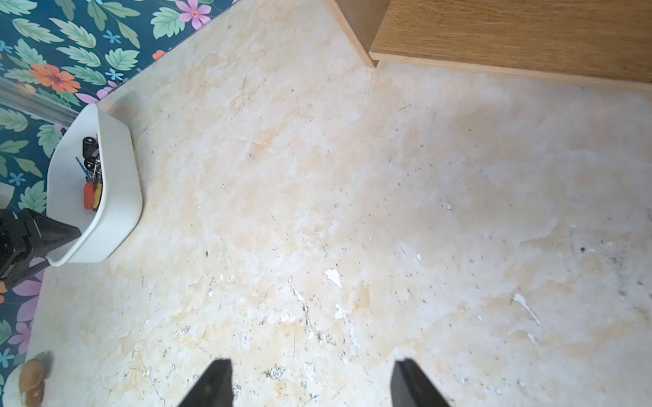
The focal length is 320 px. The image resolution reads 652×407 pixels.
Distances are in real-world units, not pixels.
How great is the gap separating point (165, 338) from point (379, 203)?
0.998 ft

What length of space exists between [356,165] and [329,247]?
0.252 ft

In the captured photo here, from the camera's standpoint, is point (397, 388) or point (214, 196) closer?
point (397, 388)

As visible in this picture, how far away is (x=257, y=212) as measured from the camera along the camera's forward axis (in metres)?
0.351

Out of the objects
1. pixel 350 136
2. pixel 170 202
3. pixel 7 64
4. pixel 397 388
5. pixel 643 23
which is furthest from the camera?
pixel 7 64

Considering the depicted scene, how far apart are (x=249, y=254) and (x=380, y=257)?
147 millimetres

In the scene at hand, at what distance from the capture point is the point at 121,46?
0.556 meters

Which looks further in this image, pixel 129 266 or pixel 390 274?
pixel 129 266

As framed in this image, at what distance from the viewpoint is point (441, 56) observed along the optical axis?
264mm

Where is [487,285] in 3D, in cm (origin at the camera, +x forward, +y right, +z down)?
(23.3, 11.2, 5.4)

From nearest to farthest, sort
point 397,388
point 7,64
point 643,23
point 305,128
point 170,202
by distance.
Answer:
point 397,388
point 643,23
point 305,128
point 170,202
point 7,64

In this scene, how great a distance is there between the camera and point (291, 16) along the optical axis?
401 millimetres

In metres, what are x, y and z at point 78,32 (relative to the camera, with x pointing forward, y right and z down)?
(0.526, -0.449, -0.288)

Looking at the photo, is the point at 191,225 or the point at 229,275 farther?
the point at 191,225

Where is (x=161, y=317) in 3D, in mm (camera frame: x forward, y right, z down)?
(387, -211, 137)

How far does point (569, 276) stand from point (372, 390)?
154 mm

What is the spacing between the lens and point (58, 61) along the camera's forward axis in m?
0.575

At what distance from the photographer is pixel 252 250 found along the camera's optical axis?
34.0cm

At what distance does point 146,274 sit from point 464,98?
1.414 ft

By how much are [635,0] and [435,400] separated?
27.2cm

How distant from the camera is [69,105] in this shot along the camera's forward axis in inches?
26.63

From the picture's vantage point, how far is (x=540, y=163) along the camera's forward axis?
23.7 centimetres

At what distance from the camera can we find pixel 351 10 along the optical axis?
0.263m
